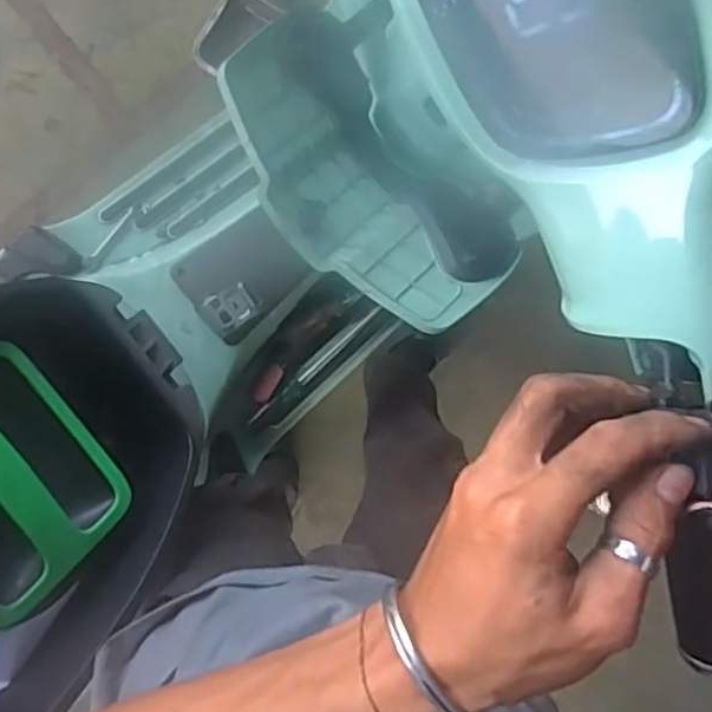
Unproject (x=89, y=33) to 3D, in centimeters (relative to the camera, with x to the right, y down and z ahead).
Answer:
(-51.7, -62.7, 120.2)

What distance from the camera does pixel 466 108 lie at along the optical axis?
296 millimetres

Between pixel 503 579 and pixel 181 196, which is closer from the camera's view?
pixel 503 579

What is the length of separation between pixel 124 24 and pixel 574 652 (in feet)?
4.332

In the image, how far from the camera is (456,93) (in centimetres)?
29.4

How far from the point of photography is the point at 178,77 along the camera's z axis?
127.4 cm

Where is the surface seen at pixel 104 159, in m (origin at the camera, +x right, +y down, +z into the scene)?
(-0.498, -0.390, 1.259)

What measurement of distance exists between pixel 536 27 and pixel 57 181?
117.4 cm

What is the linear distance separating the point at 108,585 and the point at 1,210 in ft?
3.021

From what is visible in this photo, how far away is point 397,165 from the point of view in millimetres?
790

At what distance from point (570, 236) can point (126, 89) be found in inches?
46.45

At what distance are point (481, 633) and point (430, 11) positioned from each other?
246 millimetres

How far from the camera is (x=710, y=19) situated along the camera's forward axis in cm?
24.1

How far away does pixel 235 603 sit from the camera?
482 millimetres

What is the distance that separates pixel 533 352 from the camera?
4.290ft

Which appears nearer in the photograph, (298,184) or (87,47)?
(298,184)

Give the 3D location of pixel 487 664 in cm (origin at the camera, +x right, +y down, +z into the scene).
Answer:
(4.5, 11.1, 28.1)

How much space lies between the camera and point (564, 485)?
26.6 cm

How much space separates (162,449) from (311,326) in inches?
15.40

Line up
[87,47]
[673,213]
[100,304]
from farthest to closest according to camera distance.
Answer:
[87,47] > [100,304] > [673,213]

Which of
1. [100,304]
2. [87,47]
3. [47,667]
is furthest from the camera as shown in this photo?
[87,47]

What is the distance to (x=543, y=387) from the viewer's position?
0.292 metres

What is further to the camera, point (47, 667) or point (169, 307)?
point (169, 307)
